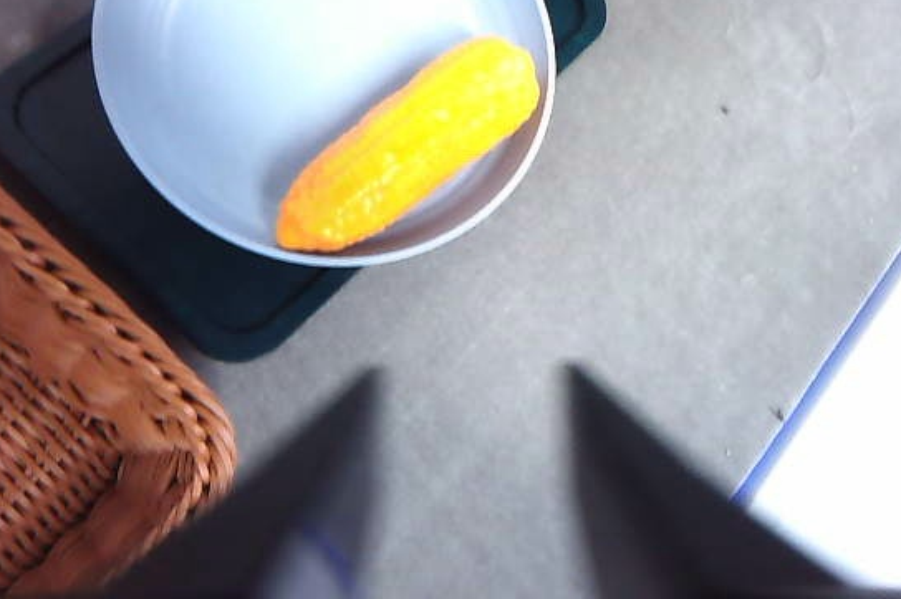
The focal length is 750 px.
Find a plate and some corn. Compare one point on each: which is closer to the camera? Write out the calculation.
Plate: pixel (232, 4), depth: about 35.7 cm
Corn: pixel (409, 144), depth: about 31.7 cm
Depths: 31.7 < 35.7
Closer to the camera: corn
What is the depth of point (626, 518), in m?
0.086
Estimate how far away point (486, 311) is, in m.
0.359
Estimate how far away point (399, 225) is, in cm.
33.7
